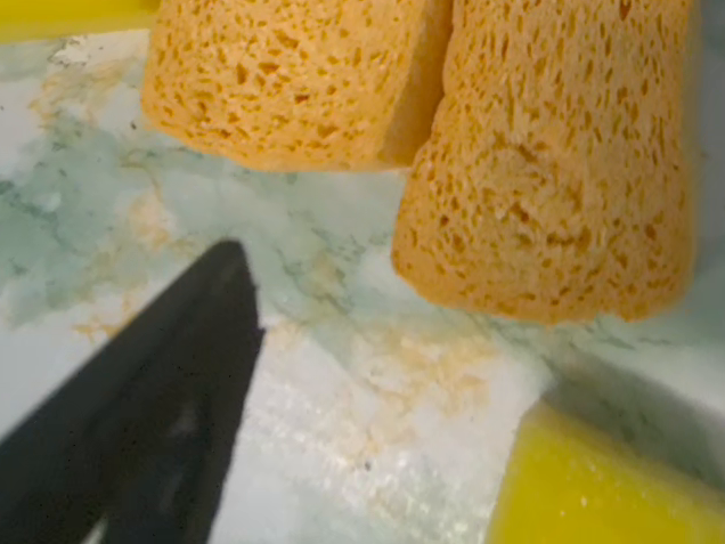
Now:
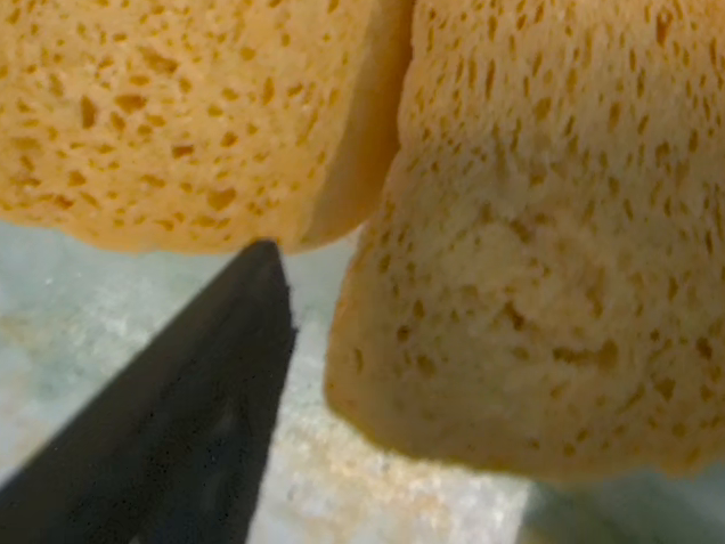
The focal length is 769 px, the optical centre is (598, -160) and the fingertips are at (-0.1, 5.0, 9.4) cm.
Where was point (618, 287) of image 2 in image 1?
[590, 190]
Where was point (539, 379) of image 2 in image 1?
[536, 255]
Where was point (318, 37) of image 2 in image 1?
[390, 19]
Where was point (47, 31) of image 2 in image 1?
[216, 19]
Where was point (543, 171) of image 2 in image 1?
[539, 109]
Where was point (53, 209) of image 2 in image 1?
[218, 138]
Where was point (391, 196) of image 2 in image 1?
[438, 128]
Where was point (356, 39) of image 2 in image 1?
[414, 19]
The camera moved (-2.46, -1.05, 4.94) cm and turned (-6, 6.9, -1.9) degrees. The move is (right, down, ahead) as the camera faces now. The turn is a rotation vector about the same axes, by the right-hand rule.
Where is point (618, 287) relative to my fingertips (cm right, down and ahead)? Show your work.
Same point in image 1: (590, 190)
Lens distortion: small
Corrected for the turn = (590, 190) rotated by (6, -6.9, 1.9) degrees = (489, 98)
Shift in y = 98 - 287 = -189 px
Pixels from centre = 98 - (-160) = 258 px
Depth = (focal length × move down - pixels from centre × move ahead) / shift = (769 × (-1.05) - 258 × 4.94) / (-189) = (-807.45 - 1274.52) / (-189) = -2081.97 / (-189) = 11.0 cm
Right of the camera ≈ 0.3 cm
Down from the camera ≈ 6.0 cm
Offset = (right, down, depth) - fingertips = (0.3, 6.0, 11.0) - (-0.1, 5.0, 9.4) = (0.4, 1.0, 1.6) cm
If I closed now, would that point be between the fingertips? maybe
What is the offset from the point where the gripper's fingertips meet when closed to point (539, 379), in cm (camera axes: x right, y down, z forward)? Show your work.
Same point in image 1: (536, 255)
Lens distortion: small
Corrected for the turn = (536, 255) rotated by (6, -6.9, 1.9) degrees = (435, 159)
Shift in y = 159 - 379 = -220 px
Pixels from centre = 159 - (-160) = 319 px
Depth = (focal length × move down - pixels from centre × move ahead) / shift = (769 × (-1.05) - 319 × 4.94) / (-220) = (-807.45 - 1575.86) / (-220) = -2383.31 / (-220) = 10.8 cm
Right of the camera ≈ -0.9 cm
Down from the camera ≈ 7.1 cm
Offset = (right, down, depth) - fingertips = (-0.9, 7.1, 10.8) - (-0.1, 5.0, 9.4) = (-0.8, 2.1, 1.4) cm
If I closed now, would that point be between the fingertips? no
